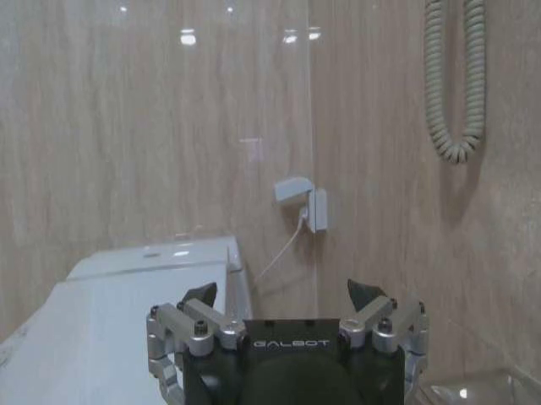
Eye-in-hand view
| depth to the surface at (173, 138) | 87 centimetres |
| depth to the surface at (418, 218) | 39 centimetres |
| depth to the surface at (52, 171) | 83 centimetres |
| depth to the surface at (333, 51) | 72 centimetres |
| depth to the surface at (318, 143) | 88 centimetres |
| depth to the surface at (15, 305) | 81 centimetres |
